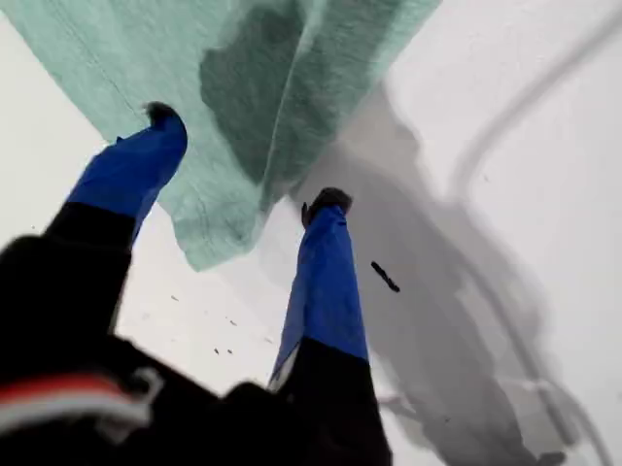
Prompt: Which of the point at (438, 157) or the point at (486, 300) is the shorter distance from the camera?
Response: Weighing the point at (438, 157) against the point at (486, 300) for camera distance, the nearer is the point at (438, 157).

Prompt: So how far away from us is the point at (372, 212) in this picture?
Response: Looking through the camera, the point at (372, 212) is about 17.3 cm away.

Prompt: Distance of the point at (25, 83) from the lens?
Response: From where the picture was taken, the point at (25, 83) is about 20.5 cm away.

Prompt: Would you say the point at (551, 323) sits under 9 cm away from the camera?
Response: No

Prompt: So how far away from us is the point at (540, 245) in this picture?
Response: Measured from the camera, the point at (540, 245) is 15.6 cm away.

Prompt: Could you tell me how far apart the point at (438, 157) and the point at (486, 300) really are?
Response: The 3D distance between the point at (438, 157) and the point at (486, 300) comes to 5.9 cm.

Prompt: If I'm looking through this camera, how far away is the point at (401, 71)?
Response: Along the camera's viewing axis, the point at (401, 71) is 14.1 cm out.

